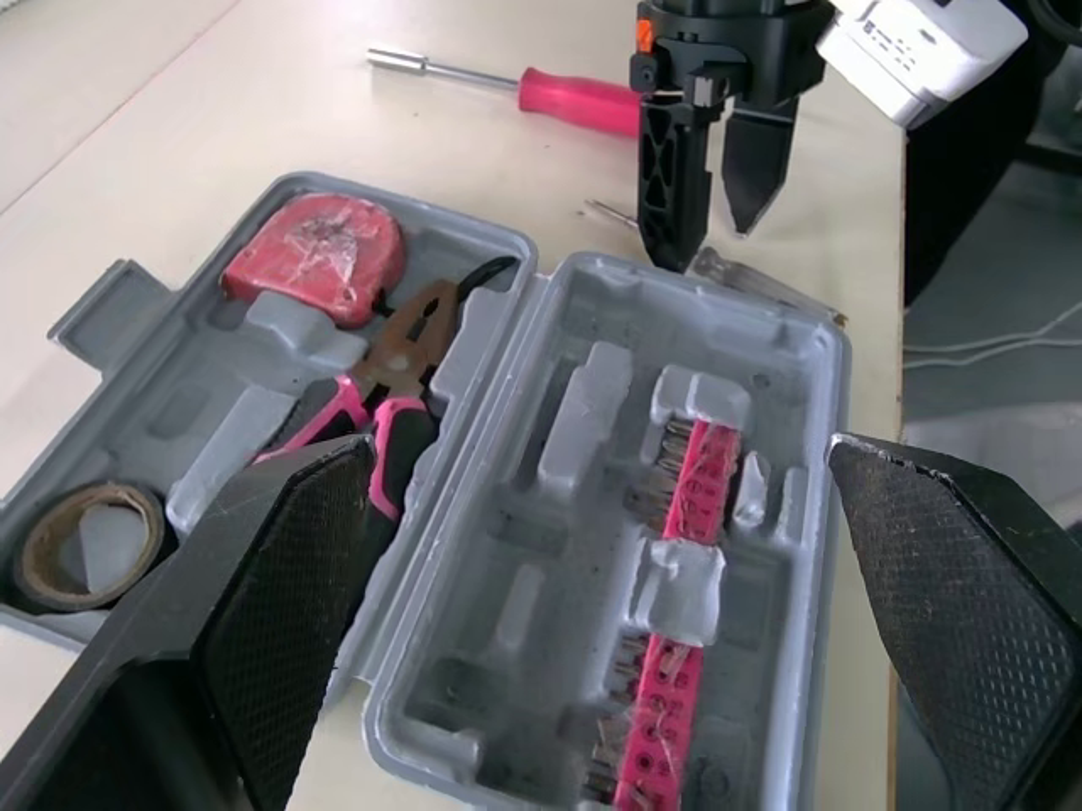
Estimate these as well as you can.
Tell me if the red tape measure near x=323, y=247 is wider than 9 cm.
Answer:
No.
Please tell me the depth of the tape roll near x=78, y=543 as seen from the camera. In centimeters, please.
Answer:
It's 20.8 cm away.
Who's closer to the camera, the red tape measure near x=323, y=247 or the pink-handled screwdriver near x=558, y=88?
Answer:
The red tape measure is nearer.
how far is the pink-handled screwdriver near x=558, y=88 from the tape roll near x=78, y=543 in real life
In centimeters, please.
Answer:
About 29.7 cm apart.
